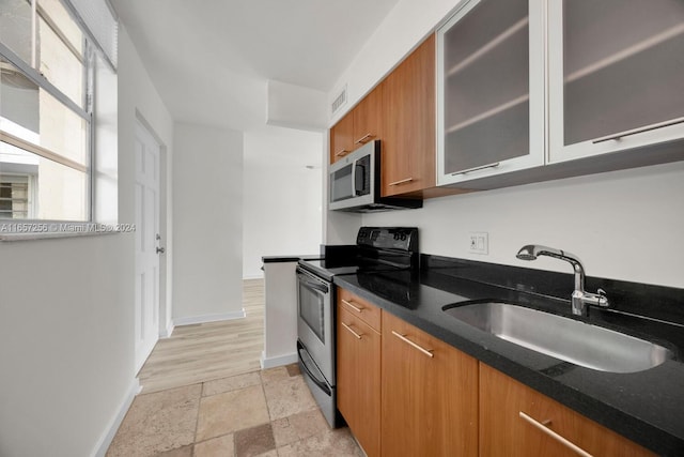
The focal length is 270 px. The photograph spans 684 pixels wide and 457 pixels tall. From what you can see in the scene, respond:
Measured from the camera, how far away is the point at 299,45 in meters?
1.86

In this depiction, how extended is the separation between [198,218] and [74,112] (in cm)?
200

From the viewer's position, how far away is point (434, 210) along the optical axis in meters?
1.73

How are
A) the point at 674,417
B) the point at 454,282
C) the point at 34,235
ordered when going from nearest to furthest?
the point at 674,417 → the point at 34,235 → the point at 454,282

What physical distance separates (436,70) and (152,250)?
287 cm

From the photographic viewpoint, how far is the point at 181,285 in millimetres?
3238

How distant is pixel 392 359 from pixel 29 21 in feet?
6.39

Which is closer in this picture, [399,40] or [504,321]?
[504,321]

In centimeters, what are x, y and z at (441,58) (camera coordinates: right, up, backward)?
(46, 78, -124)

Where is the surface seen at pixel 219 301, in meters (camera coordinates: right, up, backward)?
(-1.53, -0.91, -3.40)

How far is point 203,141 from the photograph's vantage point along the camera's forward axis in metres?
3.34

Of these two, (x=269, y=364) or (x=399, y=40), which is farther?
(x=269, y=364)

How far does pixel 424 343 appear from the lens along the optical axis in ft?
2.95

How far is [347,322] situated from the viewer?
1.46 m

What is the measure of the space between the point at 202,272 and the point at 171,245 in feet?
1.55

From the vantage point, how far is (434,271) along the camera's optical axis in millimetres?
1698

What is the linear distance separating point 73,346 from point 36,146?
86 cm

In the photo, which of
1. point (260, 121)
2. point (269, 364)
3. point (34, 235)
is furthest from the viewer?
point (260, 121)

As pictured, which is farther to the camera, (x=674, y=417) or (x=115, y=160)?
(x=115, y=160)

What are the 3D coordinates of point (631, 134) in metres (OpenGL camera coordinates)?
(0.70, 0.23, -0.66)

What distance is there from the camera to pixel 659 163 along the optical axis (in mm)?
845

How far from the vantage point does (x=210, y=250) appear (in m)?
3.38

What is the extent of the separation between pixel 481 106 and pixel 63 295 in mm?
1894
